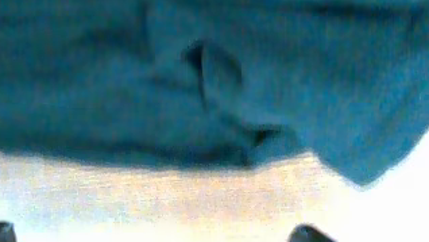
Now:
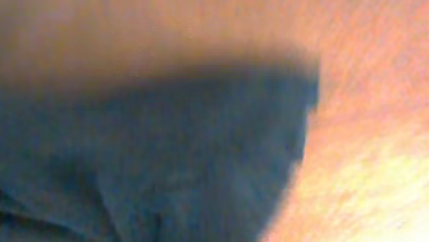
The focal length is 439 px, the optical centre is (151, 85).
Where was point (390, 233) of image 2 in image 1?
[360, 207]
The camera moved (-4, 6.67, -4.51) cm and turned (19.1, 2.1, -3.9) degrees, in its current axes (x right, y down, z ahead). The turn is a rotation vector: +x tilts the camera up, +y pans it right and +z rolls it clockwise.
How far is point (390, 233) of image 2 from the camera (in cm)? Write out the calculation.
Same point in image 1: (360, 207)
Lens distortion: small
Without the rotation = (360, 207) rotated by (-19.1, -2.1, 3.9) degrees = (359, 401)
Disparity in y = 401 - 233 = 168 px
Pixels from centre = 401 - 85 = 316 px
Depth = (focal length · move down - pixels from centre · move ahead) / disparity = (439 · 6.67 - 316 · (-4.51)) / 168 = (2928.13 - (-1425.16)) / 168 = 4353.29 / 168 = 25.9 cm
